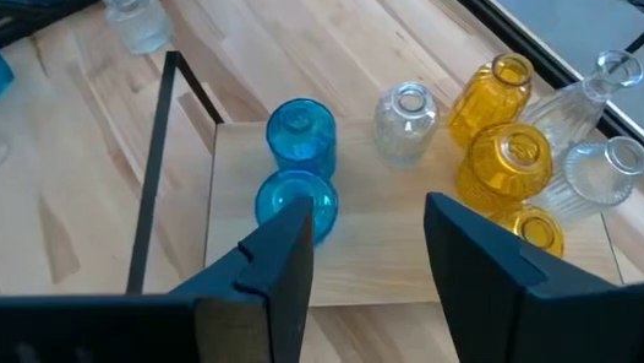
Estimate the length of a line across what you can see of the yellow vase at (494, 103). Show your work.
Actual span ≈ 5.1 cm
Opposite edges: (468, 85), (514, 117)
Span in the image = √((514 - 468)² + (117 - 85)²) = 56 px
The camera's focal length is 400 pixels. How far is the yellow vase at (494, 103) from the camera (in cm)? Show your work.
Depth = focal length · actual span / span in the image = 400 · 5.1 / 56 = 36.4 cm
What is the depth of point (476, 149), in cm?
35.2
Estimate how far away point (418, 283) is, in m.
0.381
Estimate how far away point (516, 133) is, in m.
0.334
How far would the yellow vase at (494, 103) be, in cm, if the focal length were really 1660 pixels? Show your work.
Depth = focal length · actual span / span in the image = 1660 · 5.1 / 56 = 151.2 cm
